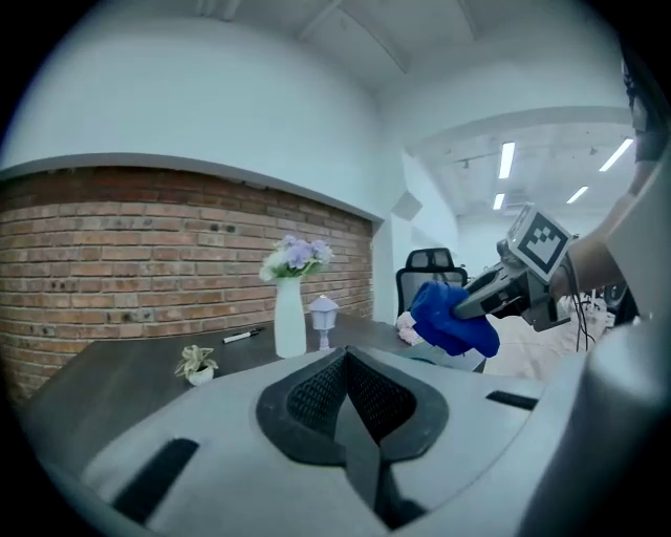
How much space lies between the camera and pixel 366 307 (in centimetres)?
126.7

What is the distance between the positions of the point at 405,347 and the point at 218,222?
0.878 meters

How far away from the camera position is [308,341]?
530mm

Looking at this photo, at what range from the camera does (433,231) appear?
7.549 feet

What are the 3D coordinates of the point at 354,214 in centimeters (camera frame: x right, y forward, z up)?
(11.7, 119.4, 42.5)

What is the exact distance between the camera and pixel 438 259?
1033 mm

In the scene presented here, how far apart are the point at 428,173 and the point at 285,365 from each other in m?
3.469

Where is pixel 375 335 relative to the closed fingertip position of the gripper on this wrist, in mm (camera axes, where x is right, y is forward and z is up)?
(130, 466, -203)

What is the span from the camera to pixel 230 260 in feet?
2.019

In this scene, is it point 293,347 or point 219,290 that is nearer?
point 293,347

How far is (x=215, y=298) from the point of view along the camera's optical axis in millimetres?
565

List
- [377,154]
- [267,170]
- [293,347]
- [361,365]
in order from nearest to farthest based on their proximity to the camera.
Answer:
1. [361,365]
2. [293,347]
3. [267,170]
4. [377,154]

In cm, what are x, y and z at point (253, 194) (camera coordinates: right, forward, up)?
(-42.7, 68.1, 36.7)

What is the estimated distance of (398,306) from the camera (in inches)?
45.49

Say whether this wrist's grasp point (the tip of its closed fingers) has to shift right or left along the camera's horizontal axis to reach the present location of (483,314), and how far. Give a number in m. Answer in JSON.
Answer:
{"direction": "right", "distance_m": 0.192}

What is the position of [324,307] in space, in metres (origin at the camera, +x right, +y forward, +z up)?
(-0.037, 0.371, -0.094)

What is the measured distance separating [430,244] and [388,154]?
64.15 inches

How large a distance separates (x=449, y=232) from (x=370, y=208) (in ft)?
10.552

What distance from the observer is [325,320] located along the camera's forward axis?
14.58 inches

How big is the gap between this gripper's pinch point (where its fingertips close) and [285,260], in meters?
0.330

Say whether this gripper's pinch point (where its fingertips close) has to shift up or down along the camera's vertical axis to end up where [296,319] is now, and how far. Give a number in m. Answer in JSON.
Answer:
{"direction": "down", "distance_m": 0.092}

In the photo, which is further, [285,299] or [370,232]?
[370,232]

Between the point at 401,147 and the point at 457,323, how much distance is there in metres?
1.526

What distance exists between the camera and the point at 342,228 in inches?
43.26

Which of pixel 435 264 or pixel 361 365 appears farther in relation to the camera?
pixel 435 264

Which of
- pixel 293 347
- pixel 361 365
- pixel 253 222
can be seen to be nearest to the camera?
pixel 361 365

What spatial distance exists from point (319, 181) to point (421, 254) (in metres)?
0.876
